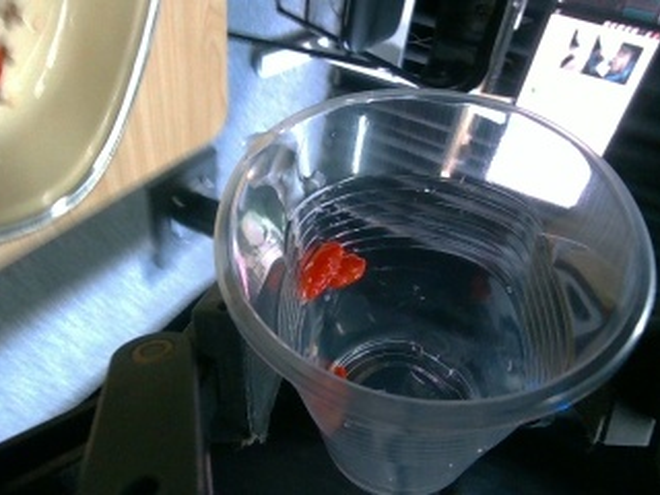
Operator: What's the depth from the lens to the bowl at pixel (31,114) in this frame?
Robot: 6.0 inches
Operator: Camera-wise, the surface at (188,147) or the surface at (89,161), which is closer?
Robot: the surface at (89,161)
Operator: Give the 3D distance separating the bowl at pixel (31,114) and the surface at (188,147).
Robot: 10.3 inches
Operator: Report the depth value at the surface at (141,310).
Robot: 57.0 inches
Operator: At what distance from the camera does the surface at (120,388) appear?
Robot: 2.4 inches
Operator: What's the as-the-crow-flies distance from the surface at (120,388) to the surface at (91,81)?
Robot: 5.1 inches
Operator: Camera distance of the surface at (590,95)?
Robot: 58.0 inches
